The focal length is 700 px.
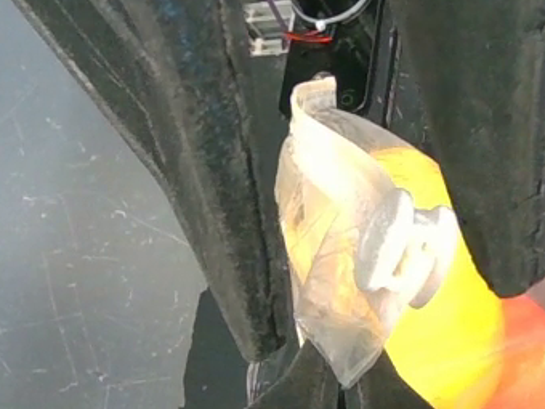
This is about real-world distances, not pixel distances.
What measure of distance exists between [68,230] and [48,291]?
51 millimetres

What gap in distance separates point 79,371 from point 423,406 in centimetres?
47.5

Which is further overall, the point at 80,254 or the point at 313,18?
the point at 80,254

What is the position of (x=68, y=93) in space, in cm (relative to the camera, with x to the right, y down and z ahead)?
(-17.8, -9.7, 64.5)

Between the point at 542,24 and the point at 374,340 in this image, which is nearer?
the point at 542,24

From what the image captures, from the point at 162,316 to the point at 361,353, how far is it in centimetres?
42.1

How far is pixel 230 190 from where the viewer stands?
0.08 m

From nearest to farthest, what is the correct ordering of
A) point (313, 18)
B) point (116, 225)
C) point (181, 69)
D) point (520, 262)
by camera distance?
1. point (181, 69)
2. point (520, 262)
3. point (313, 18)
4. point (116, 225)

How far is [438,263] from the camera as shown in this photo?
101 millimetres

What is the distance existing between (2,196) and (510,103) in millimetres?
613

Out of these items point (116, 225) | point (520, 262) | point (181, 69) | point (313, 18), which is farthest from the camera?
point (116, 225)

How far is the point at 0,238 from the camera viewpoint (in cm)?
62.0

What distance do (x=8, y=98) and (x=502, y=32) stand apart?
660mm

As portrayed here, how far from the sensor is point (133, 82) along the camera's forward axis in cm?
10.2

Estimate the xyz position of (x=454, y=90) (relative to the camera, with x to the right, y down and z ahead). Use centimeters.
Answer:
(2.7, -1.7, 10.0)

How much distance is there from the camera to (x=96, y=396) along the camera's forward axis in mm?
514

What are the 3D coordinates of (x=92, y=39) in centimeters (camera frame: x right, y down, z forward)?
(-2.5, -2.4, 10.5)

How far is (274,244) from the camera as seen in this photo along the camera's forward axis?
8.4 centimetres

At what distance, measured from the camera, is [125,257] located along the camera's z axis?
54.7cm

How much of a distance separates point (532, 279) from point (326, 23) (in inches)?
17.39

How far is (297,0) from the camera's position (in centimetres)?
50.6

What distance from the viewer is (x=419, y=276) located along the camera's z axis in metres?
0.10
